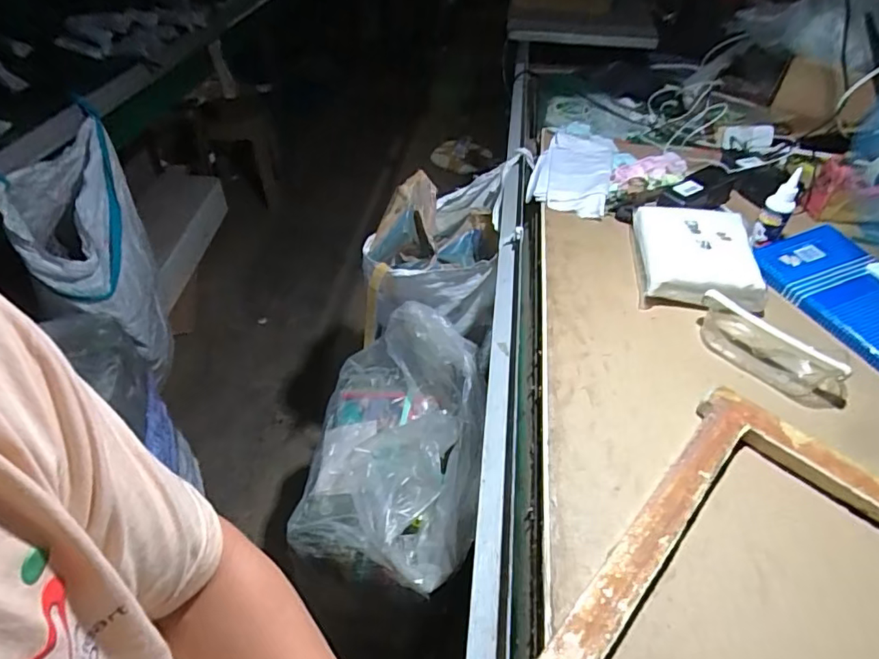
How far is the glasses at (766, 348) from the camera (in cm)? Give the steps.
Endpoints: (703, 316), (847, 397)
Actual span ≈ 21.9 cm
Span in the image = √((847 − 703)² + (397 − 316)²) = 165 px
Focal length ≈ 540 px
Depth = focal length × actual span ÷ span in the image = 540 × 21.9 ÷ 165 = 71.7 cm
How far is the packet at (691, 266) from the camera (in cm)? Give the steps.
Endpoints: (637, 269), (760, 269)
Actual span ≈ 19.5 cm
Span in the image = 760 − 637 = 123 px
Depth = focal length × actual span ÷ span in the image = 540 × 19.5 ÷ 123 = 85.6 cm
